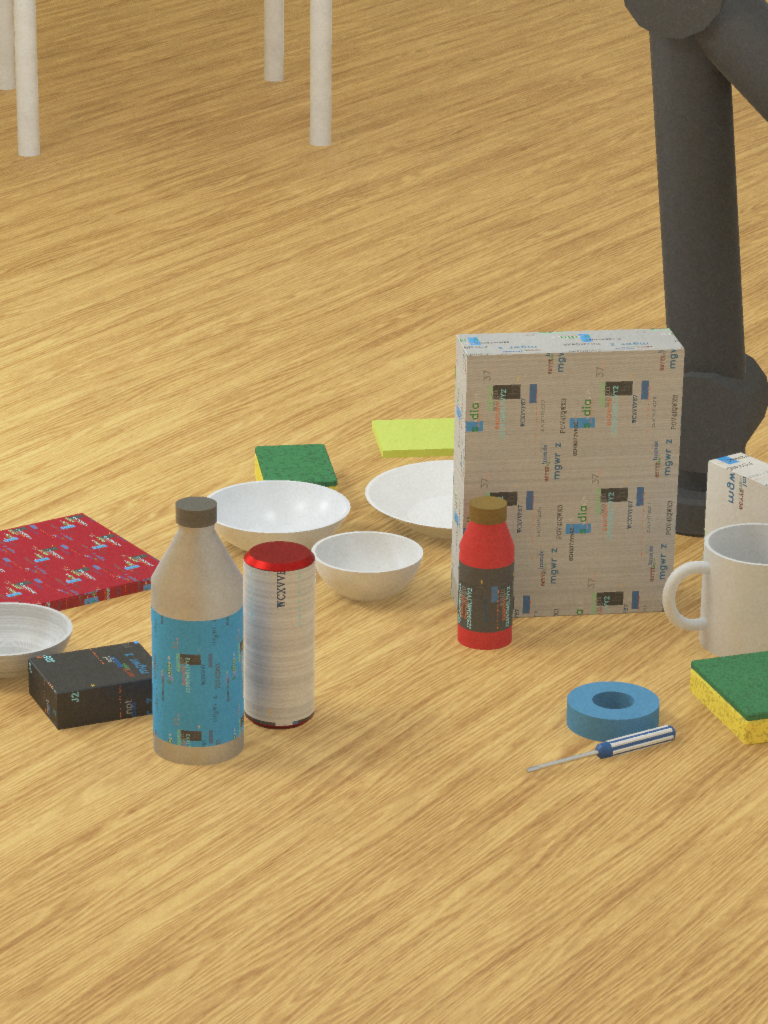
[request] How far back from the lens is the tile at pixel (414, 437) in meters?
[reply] The camera is 2.85 m from the tile at pixel (414, 437).
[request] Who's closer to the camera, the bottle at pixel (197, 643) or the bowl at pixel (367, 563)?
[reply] That's the bottle.
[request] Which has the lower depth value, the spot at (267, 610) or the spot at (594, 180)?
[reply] The spot at (267, 610) is the nearer one.
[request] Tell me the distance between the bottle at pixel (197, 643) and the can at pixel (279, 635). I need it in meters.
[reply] 0.08 m
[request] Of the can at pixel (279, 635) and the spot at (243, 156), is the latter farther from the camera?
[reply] Yes
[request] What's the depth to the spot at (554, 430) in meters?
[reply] I'd say 2.41 m.
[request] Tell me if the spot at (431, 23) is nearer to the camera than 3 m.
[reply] No
